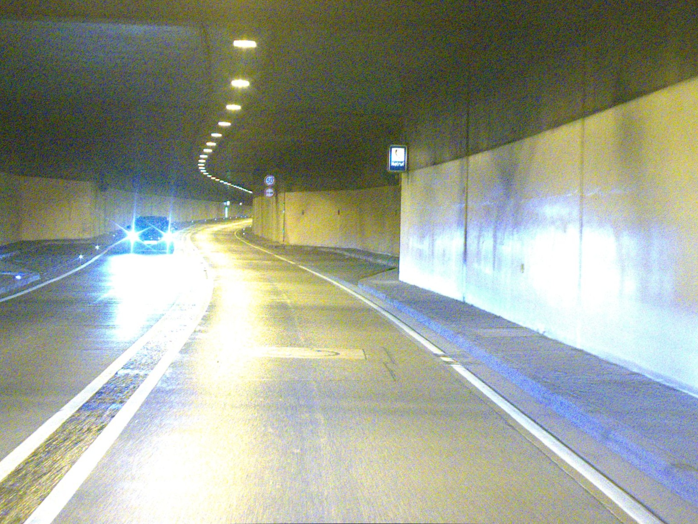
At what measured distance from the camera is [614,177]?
51.7 feet

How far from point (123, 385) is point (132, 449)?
11.4 ft

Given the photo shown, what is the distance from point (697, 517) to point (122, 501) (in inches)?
121

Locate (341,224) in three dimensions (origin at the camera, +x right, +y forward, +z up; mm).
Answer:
(-360, 69596, 1729)

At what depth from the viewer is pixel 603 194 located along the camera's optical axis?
16256 millimetres

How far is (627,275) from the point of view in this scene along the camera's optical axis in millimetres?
15167

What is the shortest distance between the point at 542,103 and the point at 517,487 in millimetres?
12383

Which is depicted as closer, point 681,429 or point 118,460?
point 118,460

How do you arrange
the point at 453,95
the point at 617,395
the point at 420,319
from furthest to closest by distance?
the point at 453,95 → the point at 420,319 → the point at 617,395

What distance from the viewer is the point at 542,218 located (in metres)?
20.2

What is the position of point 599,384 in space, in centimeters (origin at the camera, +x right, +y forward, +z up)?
(219, 1308, -106)

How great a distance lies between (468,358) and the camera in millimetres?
16790

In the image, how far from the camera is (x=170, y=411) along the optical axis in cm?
1180

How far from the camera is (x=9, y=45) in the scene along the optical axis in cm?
3117

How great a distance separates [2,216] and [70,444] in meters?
24.8

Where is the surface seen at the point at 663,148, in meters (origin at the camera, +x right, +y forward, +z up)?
(2.89, 13.77, 1.04)

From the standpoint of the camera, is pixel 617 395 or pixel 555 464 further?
pixel 617 395

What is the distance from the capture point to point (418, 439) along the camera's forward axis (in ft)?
34.6

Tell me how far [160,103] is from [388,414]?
37145mm

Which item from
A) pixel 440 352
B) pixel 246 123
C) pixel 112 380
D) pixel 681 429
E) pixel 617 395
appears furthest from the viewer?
pixel 246 123

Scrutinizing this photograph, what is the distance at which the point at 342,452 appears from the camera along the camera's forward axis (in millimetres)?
9843

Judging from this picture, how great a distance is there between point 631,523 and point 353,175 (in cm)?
6053

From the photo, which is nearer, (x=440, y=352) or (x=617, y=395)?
(x=617, y=395)
